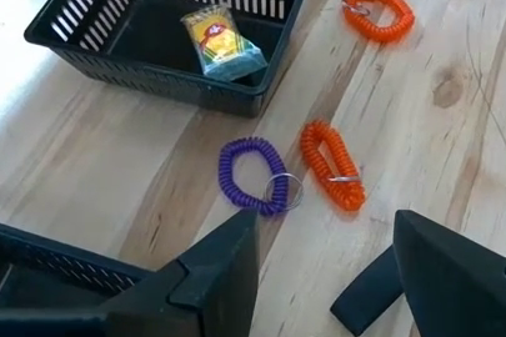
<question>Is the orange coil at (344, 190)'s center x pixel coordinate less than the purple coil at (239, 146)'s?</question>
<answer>no</answer>
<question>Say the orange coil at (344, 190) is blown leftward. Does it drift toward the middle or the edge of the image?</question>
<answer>the middle</answer>
